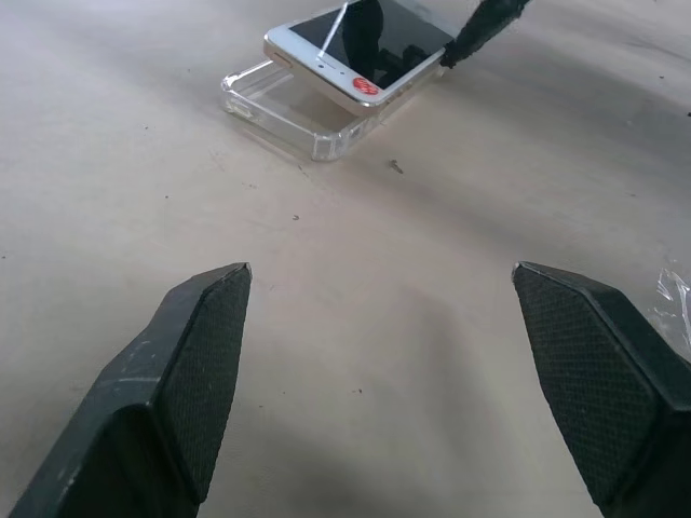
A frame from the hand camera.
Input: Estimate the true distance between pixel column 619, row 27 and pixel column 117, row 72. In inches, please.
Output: Measured in 3D, the distance from pixel column 619, row 27 to pixel column 117, row 72 is 14 inches.
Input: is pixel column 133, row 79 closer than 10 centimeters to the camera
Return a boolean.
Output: False
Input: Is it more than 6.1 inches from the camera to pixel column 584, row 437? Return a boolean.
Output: False
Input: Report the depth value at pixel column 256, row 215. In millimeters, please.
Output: From the viewpoint of this photo, pixel column 256, row 215 is 141 millimeters away.
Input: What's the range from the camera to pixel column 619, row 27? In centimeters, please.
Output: The camera is separated from pixel column 619, row 27 by 33 centimeters.
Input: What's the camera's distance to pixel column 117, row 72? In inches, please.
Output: Pixel column 117, row 72 sits 7 inches from the camera.
